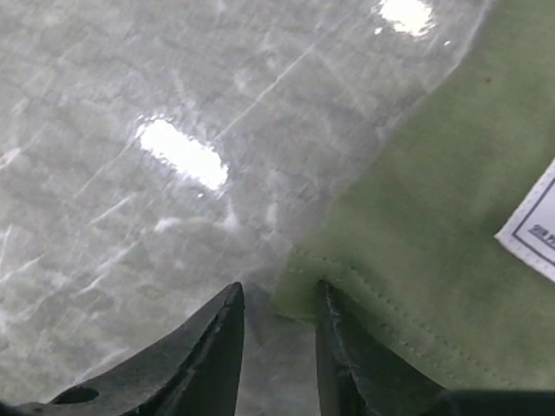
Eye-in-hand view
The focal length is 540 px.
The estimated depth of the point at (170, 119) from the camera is 15.0 cm.
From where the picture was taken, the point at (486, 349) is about 14.1 cm away.
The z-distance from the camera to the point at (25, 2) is 15.1 cm.
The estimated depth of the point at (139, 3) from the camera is 14.5 cm.
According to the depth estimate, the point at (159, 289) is 16.0 cm from the camera.
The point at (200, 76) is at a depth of 14.6 cm.
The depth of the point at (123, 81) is 15.0 cm.
